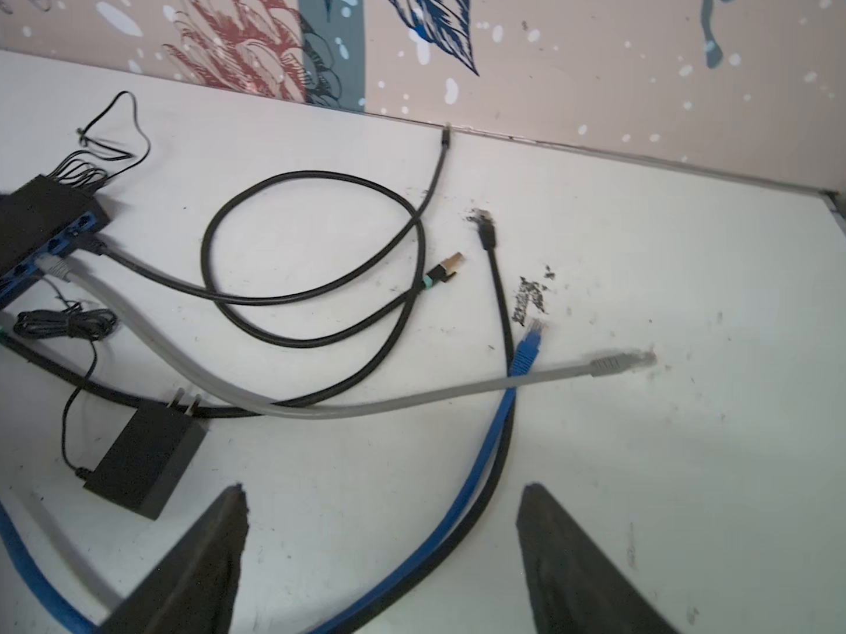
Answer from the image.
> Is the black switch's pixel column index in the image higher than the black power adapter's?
no
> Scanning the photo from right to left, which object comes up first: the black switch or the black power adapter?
the black power adapter
